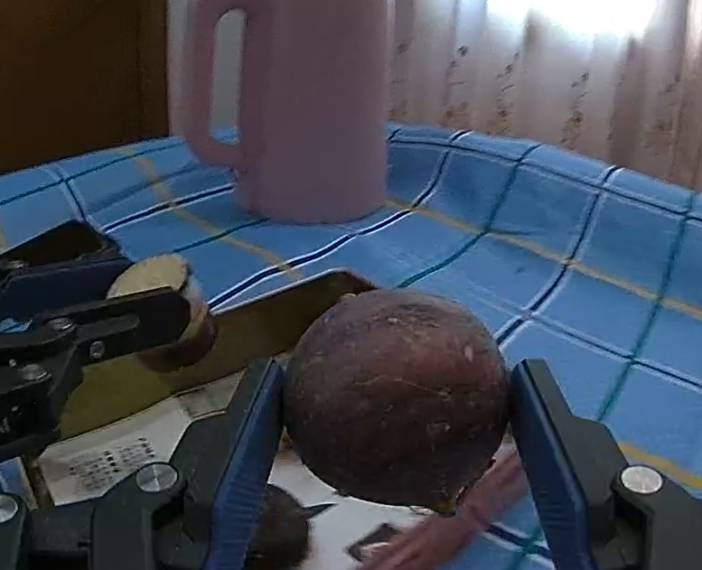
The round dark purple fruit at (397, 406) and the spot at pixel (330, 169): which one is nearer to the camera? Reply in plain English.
The round dark purple fruit at (397, 406) is in front.

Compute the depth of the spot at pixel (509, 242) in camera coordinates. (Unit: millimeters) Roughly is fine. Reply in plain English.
Roughly 429 millimetres from the viewpoint.

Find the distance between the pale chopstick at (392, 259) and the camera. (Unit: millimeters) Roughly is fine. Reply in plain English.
I can't spot any pale chopstick.

